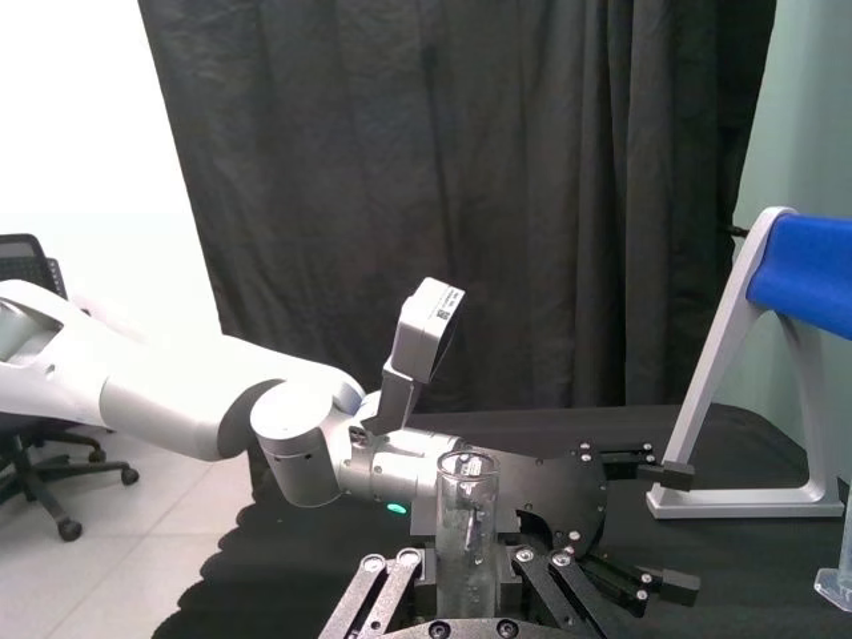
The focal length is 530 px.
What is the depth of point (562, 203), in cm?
101.6
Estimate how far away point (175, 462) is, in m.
2.098
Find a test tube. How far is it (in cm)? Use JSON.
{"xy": [466, 533], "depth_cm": 14.5}
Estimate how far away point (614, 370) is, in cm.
95.6
